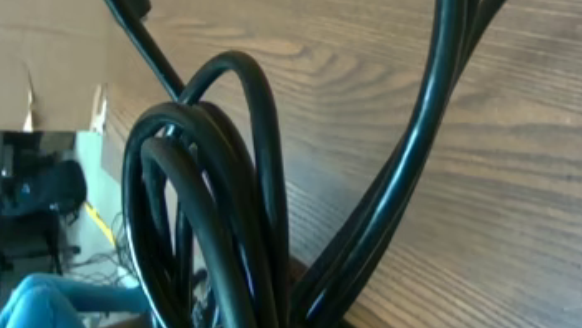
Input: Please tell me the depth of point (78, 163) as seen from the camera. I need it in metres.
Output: 3.73 m
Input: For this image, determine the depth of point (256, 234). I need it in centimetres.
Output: 9 cm
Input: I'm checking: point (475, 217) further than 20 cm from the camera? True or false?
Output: true
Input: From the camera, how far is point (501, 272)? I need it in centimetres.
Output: 33 cm
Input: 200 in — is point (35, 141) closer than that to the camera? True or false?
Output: true
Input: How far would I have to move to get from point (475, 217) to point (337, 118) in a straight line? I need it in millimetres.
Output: 142 mm
